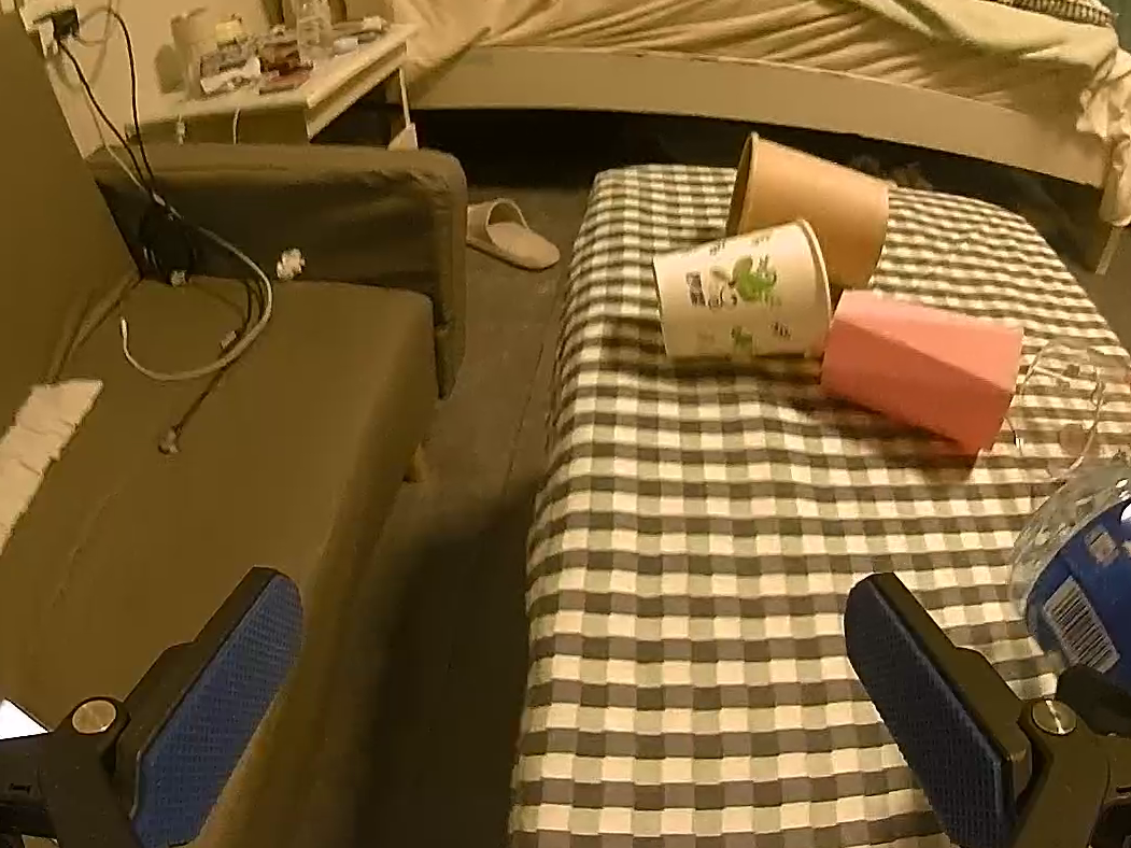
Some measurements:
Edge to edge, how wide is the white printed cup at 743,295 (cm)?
Looks like 8.1 cm.
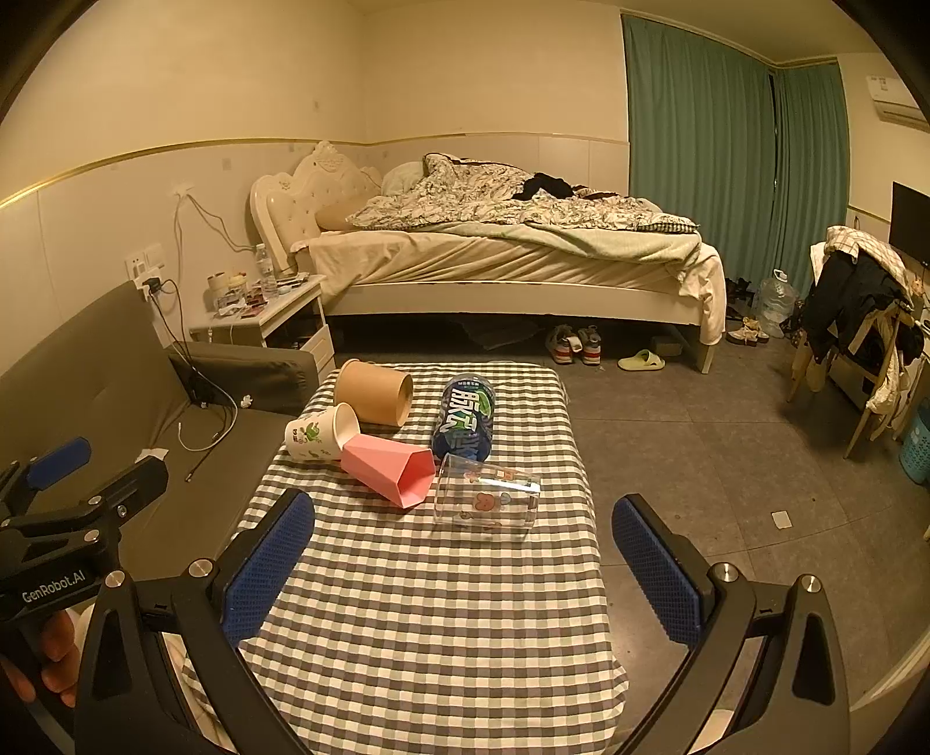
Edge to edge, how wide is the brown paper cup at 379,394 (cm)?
Looks like 7.5 cm.
